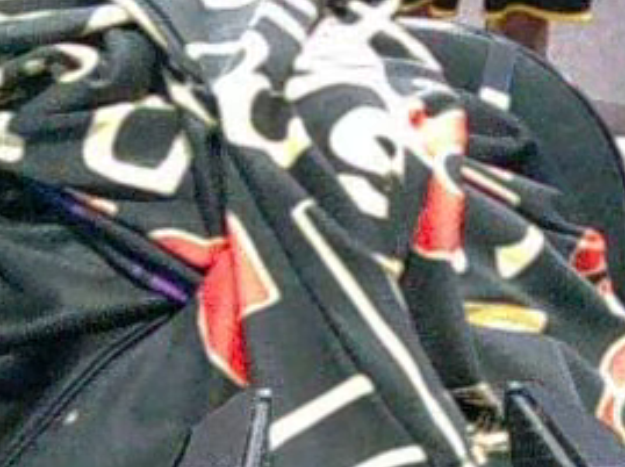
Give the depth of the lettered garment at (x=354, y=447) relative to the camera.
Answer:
About 0.202m.
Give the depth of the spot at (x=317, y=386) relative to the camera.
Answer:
About 0.210m.
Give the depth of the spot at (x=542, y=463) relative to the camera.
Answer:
About 0.095m.
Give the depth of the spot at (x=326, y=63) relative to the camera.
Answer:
About 0.276m.
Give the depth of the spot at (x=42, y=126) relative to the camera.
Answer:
About 0.273m.
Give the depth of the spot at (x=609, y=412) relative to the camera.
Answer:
About 0.271m.
